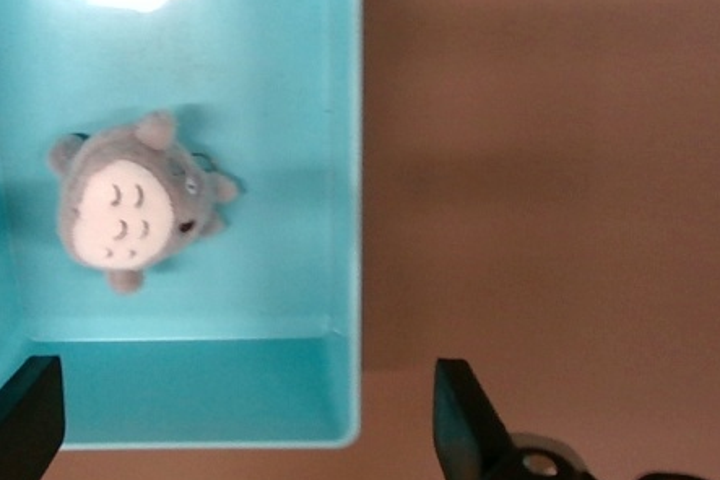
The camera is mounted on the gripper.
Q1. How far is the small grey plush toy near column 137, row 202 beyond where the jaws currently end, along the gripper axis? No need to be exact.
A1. ~19cm

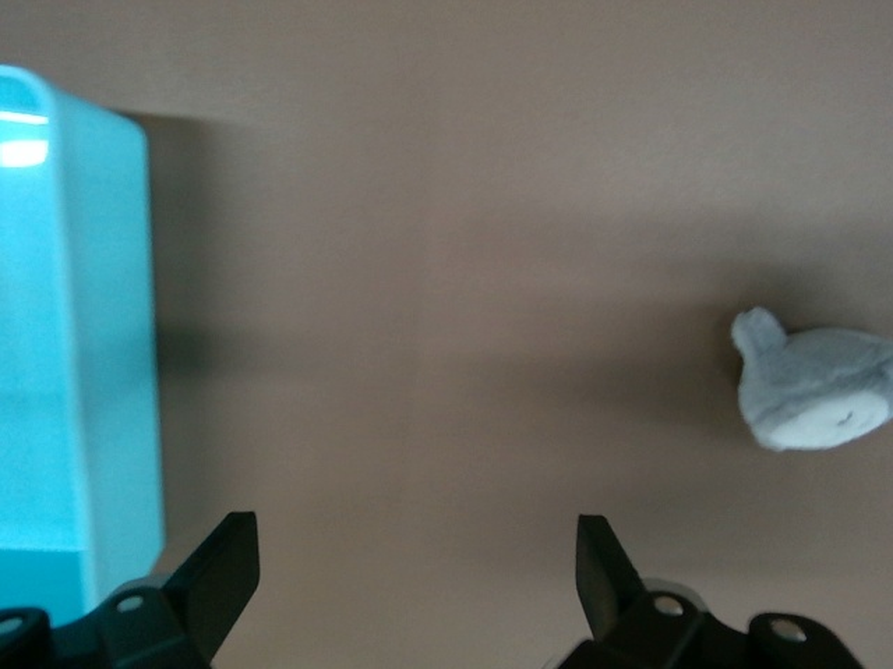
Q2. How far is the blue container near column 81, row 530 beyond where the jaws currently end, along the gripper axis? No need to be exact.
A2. ~11cm

